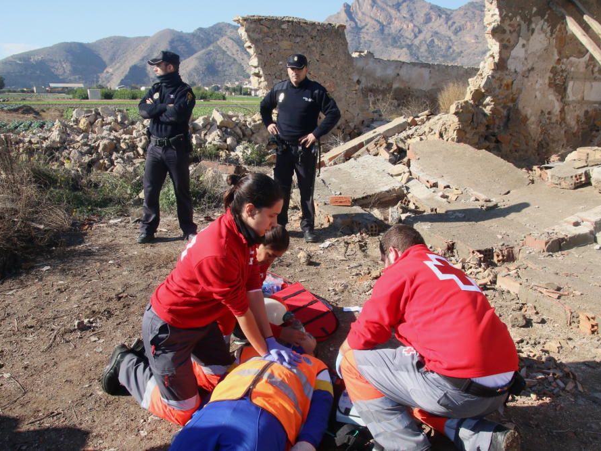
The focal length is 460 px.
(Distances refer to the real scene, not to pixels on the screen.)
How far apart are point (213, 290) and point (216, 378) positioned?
2.27ft

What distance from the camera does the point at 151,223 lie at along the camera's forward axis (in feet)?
16.4

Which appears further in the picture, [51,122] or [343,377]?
[51,122]

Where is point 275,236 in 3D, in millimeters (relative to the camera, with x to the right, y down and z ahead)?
(-156, 72, 2880)

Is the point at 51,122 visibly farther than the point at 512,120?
Yes

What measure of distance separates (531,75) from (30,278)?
326 inches

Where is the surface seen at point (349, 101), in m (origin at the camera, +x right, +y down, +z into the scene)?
(1.17, -2.96, 10.88)

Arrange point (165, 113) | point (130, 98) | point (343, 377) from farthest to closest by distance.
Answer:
point (130, 98) > point (165, 113) > point (343, 377)

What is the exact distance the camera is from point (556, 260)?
4233mm

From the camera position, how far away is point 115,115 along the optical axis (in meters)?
10.2

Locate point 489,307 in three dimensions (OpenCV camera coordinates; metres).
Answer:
(0.85, 0.37, 2.01)

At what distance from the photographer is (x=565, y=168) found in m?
6.32

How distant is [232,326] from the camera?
277 centimetres

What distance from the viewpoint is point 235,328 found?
10.3 ft

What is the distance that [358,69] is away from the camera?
12.9 meters

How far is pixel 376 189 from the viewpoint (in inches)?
245

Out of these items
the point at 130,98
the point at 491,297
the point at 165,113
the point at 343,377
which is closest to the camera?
the point at 343,377

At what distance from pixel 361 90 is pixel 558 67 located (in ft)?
18.6

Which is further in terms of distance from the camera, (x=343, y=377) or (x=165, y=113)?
(x=165, y=113)

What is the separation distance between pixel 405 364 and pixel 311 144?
3185mm

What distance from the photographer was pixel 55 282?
4.11 m

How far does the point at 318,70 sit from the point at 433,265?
9103 millimetres

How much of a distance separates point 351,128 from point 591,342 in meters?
8.47
